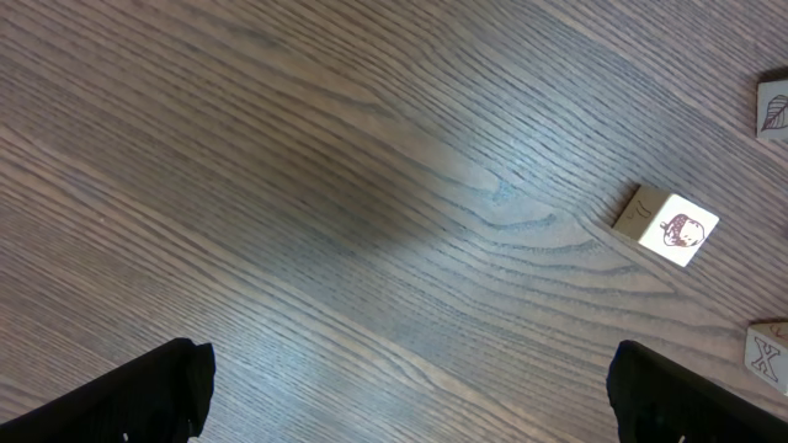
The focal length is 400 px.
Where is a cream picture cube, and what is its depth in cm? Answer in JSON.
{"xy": [767, 106], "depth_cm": 21.2}
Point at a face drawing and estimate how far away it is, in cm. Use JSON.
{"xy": [685, 234], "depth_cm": 20.6}
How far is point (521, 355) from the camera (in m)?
0.258
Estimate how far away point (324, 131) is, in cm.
22.7
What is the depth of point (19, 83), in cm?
22.3
